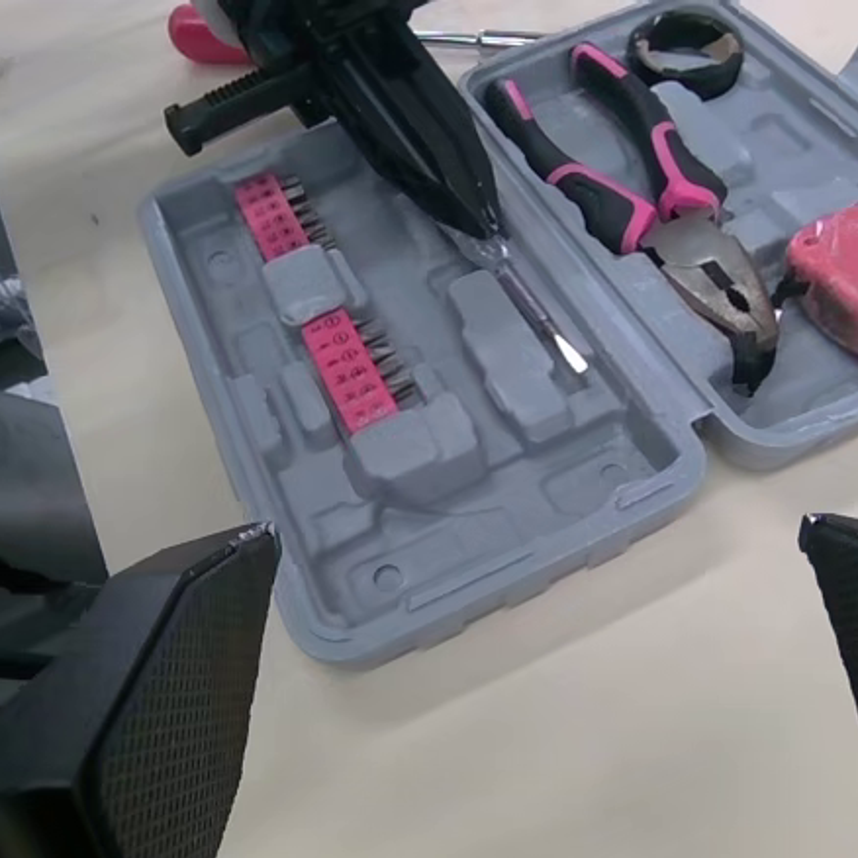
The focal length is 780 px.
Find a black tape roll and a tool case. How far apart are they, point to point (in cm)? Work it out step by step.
Black tape roll: at (678, 30), depth ≈ 31.7 cm
Tool case: at (525, 471), depth ≈ 22.3 cm
Gap across the image ≈ 19.5 cm
Depth gap = 31.7 - 22.3 = 9.4 cm
Distance = sqrt(gap across the image^2 + depth gap^2) = sqrt(19.5^2 + 9.4^2) = 21.6 cm
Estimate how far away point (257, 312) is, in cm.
26.0
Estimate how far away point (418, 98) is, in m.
0.245
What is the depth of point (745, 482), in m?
0.226
